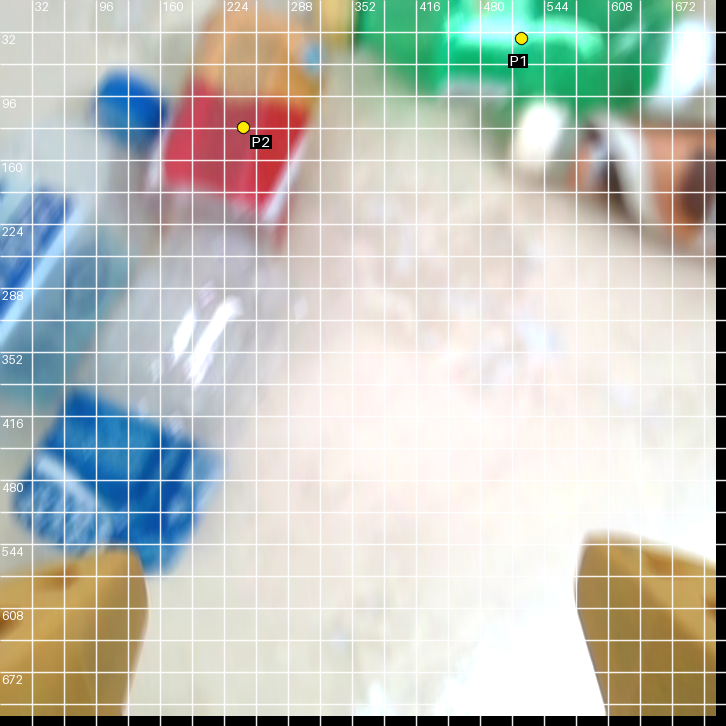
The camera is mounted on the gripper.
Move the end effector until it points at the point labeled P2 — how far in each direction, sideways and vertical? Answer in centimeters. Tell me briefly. 4 cm left and 5 cm up in the gripper frame.
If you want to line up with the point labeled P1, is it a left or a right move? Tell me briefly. Right for the point labeled P1.
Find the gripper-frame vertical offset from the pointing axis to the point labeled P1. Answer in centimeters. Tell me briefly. Jog 9 cm up.
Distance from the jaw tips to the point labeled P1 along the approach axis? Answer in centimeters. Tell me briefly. 21 cm.
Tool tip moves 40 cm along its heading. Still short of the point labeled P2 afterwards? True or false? False
